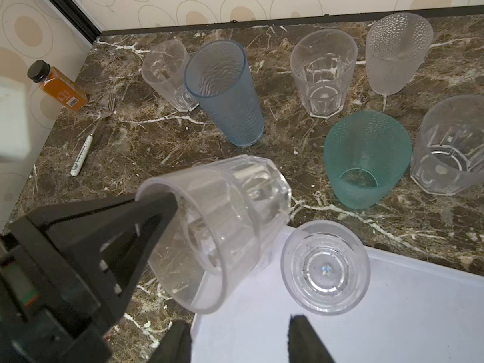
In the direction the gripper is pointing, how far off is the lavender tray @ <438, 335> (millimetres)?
The axial distance from the jaws to the lavender tray @ <438, 335> is 121 millimetres.
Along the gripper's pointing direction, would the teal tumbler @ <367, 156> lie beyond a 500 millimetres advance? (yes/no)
No
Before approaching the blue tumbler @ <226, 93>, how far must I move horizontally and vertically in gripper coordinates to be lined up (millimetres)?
In the gripper's frame, pointing the fingers straight at the blue tumbler @ <226, 93> calls for a shift of 11 millimetres left and 28 millimetres up.
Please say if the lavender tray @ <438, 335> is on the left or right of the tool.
For alignment with the lavender tray @ <438, 335>, the direction of travel is right.
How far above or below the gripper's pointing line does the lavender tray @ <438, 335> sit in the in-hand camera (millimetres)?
The up/down offset of the lavender tray @ <438, 335> from the tool axis, in the end effector's frame, is 182 millimetres down.
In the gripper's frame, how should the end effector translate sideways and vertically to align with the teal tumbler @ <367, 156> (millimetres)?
The in-plane displacement from the gripper axis to the teal tumbler @ <367, 156> amounts to 167 millimetres right and 44 millimetres down.
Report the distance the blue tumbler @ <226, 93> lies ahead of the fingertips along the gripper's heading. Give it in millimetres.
The approach depth from the fingertips to the blue tumbler @ <226, 93> is about 264 millimetres.
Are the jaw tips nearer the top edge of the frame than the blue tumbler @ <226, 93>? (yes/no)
No.
